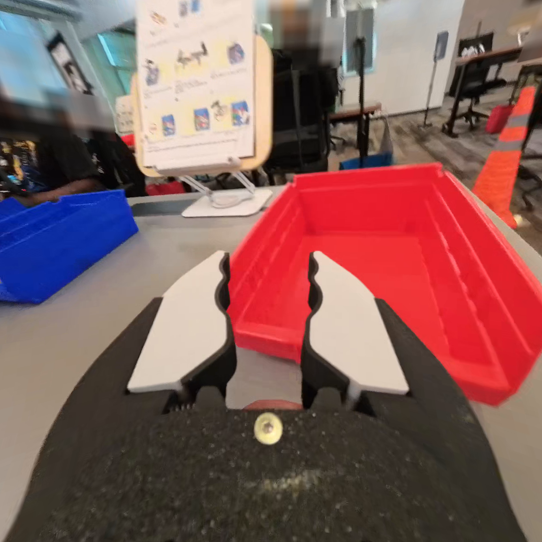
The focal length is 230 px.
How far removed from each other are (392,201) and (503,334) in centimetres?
26.8

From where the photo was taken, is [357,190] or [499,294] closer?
[499,294]

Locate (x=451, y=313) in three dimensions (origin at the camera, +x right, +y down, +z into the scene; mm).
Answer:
(176, 41, 223)

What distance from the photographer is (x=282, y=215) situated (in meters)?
0.329

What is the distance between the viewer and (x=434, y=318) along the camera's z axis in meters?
0.244

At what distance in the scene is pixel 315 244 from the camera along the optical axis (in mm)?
400

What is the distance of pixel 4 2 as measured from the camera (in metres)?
3.510

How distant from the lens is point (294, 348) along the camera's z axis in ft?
0.641

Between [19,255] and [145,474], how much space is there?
49.3 cm

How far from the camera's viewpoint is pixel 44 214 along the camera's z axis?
1.818 feet

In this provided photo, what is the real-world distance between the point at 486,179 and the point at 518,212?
395mm

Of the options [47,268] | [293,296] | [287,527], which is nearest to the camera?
[287,527]

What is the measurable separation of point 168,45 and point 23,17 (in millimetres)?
6627

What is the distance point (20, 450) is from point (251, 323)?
0.240 meters

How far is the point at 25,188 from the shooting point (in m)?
1.095

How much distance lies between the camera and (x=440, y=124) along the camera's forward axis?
13.087 ft

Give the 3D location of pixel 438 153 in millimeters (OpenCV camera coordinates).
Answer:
(2074, -1464, 2810)

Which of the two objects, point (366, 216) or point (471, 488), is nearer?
point (471, 488)

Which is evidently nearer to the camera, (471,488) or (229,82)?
(471,488)

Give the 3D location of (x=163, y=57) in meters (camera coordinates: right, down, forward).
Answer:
(-0.230, -0.459, 0.486)

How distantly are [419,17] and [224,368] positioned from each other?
6377 millimetres

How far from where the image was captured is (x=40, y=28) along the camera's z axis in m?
4.126

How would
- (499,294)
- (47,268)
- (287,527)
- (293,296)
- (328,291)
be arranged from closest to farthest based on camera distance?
(287,527), (328,291), (499,294), (293,296), (47,268)
